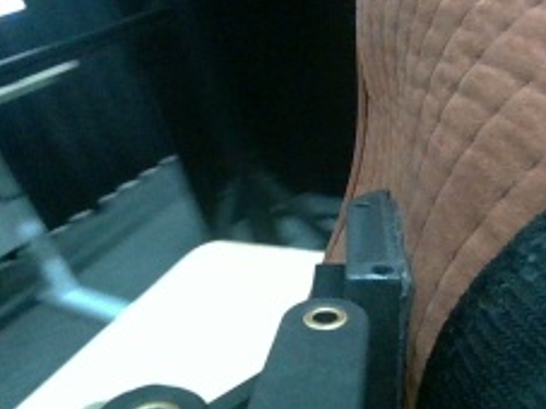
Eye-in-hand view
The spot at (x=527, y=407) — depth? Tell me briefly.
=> 0.06 m or so.
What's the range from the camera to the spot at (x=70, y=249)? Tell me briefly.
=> I'd estimate 2.18 m.
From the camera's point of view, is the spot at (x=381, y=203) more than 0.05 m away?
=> yes
